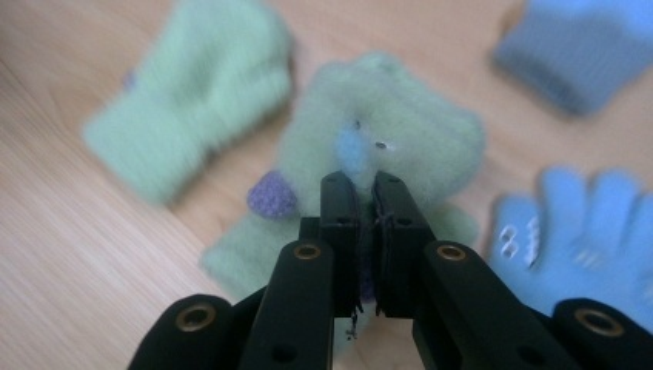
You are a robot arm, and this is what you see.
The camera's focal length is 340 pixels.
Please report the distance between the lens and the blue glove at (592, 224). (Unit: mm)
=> Around 144 mm.
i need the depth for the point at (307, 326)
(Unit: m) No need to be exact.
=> About 0.05 m from the camera.
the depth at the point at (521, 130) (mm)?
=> About 169 mm from the camera.
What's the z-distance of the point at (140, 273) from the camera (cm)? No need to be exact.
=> Maybe 15 cm.
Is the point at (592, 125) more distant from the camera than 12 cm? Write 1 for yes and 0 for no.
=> 1
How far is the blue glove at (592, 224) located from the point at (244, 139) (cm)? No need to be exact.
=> My estimate is 16 cm.
